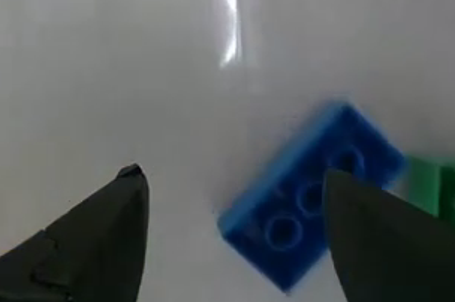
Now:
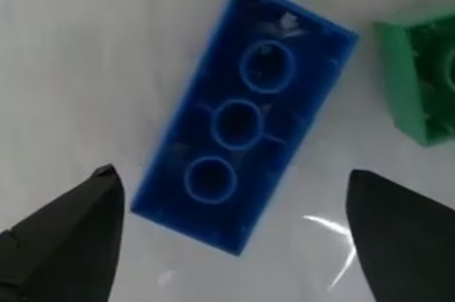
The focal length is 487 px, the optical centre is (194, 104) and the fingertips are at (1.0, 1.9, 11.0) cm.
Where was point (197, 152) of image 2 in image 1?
[280, 211]
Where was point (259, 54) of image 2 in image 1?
[342, 156]
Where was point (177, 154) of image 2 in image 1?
[266, 209]
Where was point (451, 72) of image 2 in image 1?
out of view
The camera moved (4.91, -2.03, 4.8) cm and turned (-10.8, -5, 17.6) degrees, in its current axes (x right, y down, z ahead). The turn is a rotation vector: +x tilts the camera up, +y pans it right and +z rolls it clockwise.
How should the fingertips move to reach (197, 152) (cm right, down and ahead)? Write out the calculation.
Match in image 1: (280, 211)
Lens distortion: small
With the camera's turn undone = (280, 211) rotated by (10.8, 5, -17.6) degrees = (337, 83)
Disparity in x = 337 - 197 = 140 px
Pixels from centre = 337 - 194 = 143 px
Depth = (focal length × move right - pixels from centre × move ahead) / disparity = (487 × 4.91 - 143 × 4.8) / 140 = (2391.17 - 686.4) / 140 = 1704.77 / 140 = 12.2 cm
Right of the camera = (x - centre x) × depth / focal length = (197 - 194) × 12.2 / 487 = 0.1 cm
Down from the camera = (y - centre y) × depth / focal length = (152 - 104) × 12.2 / 487 = 1.2 cm
Offset = (right, down, depth) - fingertips = (0.1, 1.2, 12.2) - (1.0, 1.9, 11.0) = (-0.9, -0.7, 1.2) cm
Between the fingers? maybe
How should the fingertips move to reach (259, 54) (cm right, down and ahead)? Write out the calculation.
Match in image 1: (342, 156)
Lens distortion: small
With the camera's turn undone = (342, 156) rotated by (10.8, 5, -17.6) degrees = (385, 10)
Disparity in x = 385 - 259 = 126 px
Pixels from centre = 385 - 194 = 191 px
Depth = (focal length × move right - pixels from centre × move ahead) / disparity = (487 × 4.91 - 191 × 4.8) / 126 = (2391.17 - 916.8) / 126 = 1474.37 / 126 = 11.7 cm
Right of the camera = (x - centre x) × depth / focal length = (259 - 194) × 11.7 / 487 = 1.6 cm
Down from the camera = (y - centre y) × depth / focal length = (54 - 104) × 11.7 / 487 = -1.2 cm
Offset = (right, down, depth) - fingertips = (1.6, -1.2, 11.7) - (1.0, 1.9, 11.0) = (0.6, -3.1, 0.7) cm
Between the fingers? no
